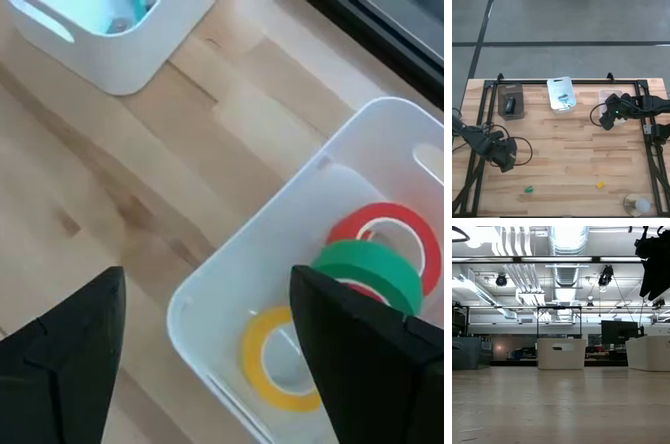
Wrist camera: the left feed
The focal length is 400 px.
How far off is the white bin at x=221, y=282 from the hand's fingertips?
6.9 inches
